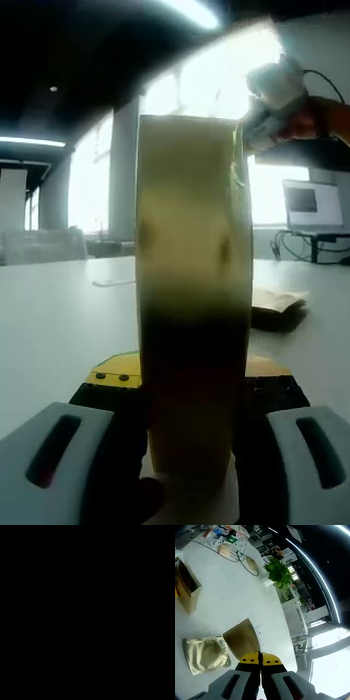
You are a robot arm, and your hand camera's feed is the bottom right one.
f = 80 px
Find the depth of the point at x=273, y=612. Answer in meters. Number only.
0.769

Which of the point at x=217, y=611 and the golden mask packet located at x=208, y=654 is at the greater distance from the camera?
point at x=217, y=611

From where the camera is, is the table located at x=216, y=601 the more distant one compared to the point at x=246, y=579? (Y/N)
N.

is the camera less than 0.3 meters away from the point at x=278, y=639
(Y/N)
N.

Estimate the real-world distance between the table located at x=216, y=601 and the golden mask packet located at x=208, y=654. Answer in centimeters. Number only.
23.1

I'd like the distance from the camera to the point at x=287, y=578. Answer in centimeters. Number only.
65.5

